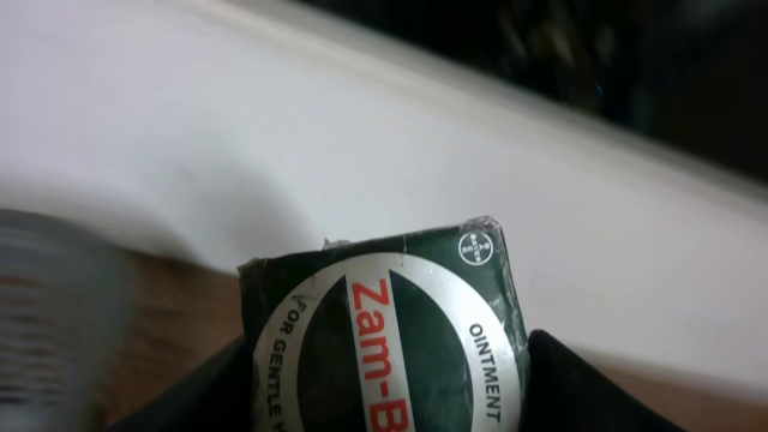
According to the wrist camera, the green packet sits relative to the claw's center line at 2 cm up.
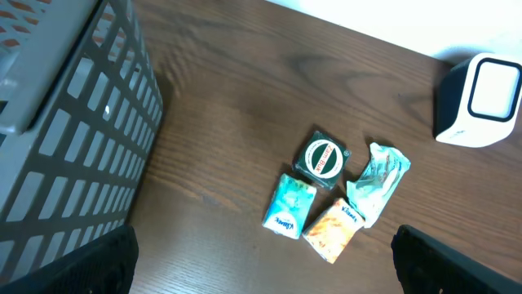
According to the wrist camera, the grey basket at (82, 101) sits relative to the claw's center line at 3 cm up.
